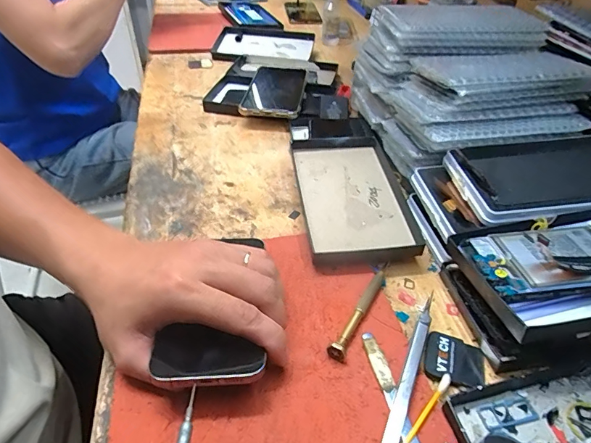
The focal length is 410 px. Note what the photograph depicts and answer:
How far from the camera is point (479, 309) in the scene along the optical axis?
0.30m

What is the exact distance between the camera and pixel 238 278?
273mm

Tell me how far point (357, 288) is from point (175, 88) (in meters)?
0.46

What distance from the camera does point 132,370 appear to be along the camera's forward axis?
0.26m

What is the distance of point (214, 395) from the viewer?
265 mm

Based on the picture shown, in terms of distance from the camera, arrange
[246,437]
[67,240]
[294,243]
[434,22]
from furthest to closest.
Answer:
1. [434,22]
2. [294,243]
3. [67,240]
4. [246,437]

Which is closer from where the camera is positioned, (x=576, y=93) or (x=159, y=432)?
(x=159, y=432)

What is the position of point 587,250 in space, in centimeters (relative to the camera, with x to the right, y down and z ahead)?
(21.8, 2.2, 30.3)

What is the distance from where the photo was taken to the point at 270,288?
0.909 ft

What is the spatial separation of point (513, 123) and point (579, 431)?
28.3 centimetres

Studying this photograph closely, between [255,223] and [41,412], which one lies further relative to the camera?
[255,223]

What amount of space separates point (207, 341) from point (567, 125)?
0.40 meters

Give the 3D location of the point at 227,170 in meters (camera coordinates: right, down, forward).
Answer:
(-0.078, -0.058, 0.478)

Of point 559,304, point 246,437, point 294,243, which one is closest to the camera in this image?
point 246,437

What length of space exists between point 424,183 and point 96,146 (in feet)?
2.25

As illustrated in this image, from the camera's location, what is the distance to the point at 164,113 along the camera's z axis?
22.68 inches

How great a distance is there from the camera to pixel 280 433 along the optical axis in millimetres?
248

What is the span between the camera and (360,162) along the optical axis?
462mm

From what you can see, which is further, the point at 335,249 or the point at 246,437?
the point at 335,249

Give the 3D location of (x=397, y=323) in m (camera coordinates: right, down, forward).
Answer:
(0.079, 0.079, 0.315)

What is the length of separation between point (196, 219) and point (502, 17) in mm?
411

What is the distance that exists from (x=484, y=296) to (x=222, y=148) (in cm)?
35.0

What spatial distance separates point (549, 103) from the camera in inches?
16.20
